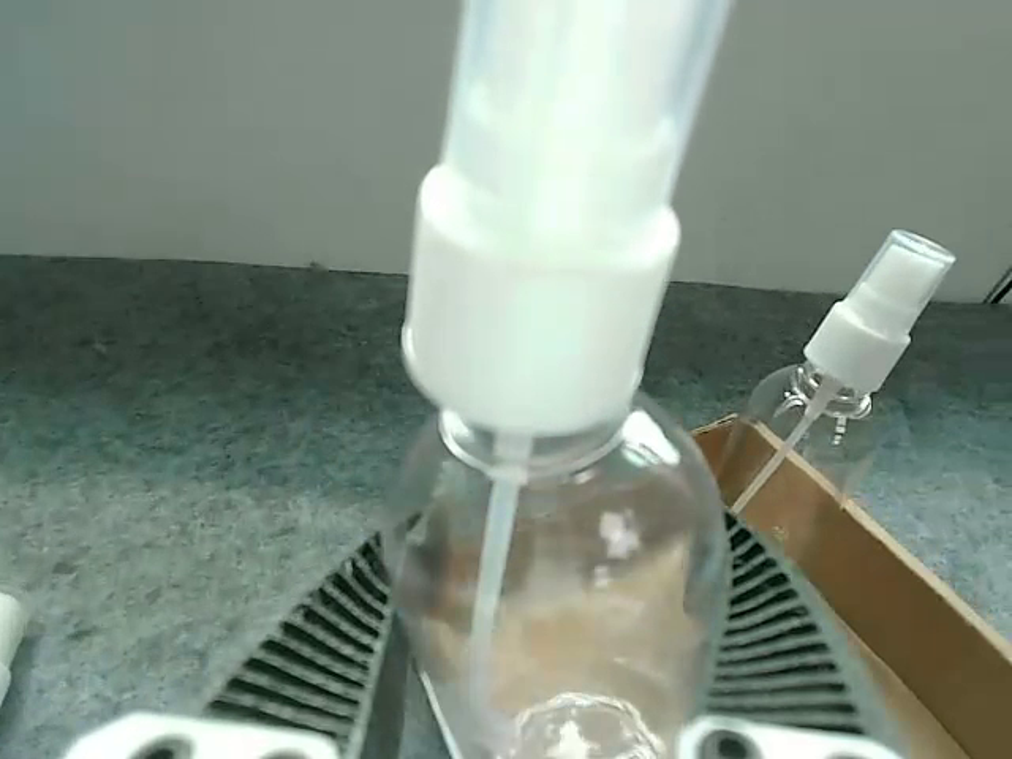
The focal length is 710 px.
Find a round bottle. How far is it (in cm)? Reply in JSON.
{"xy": [589, 668], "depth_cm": 9.1}
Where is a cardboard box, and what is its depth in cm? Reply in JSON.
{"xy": [940, 664], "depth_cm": 23.1}
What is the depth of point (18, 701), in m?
0.212
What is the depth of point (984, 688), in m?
0.219
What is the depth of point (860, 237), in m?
0.417
